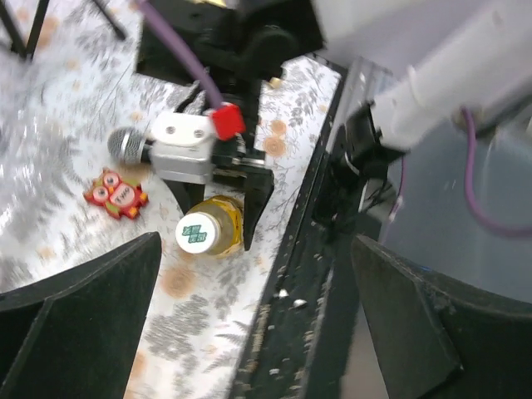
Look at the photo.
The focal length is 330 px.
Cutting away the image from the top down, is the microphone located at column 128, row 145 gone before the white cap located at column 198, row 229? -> yes
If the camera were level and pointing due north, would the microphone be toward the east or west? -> west
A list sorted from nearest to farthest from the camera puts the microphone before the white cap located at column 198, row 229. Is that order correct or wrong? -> wrong
